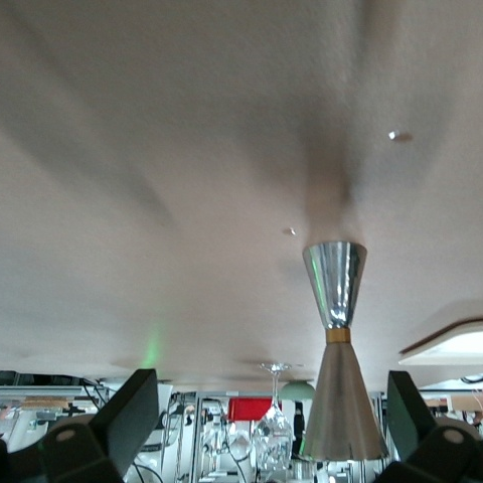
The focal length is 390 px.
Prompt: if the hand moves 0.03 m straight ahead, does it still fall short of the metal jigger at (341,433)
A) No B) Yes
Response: A

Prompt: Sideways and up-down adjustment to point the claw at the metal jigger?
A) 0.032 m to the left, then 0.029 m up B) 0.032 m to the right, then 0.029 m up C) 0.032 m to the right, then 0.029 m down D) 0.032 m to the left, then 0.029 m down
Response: C

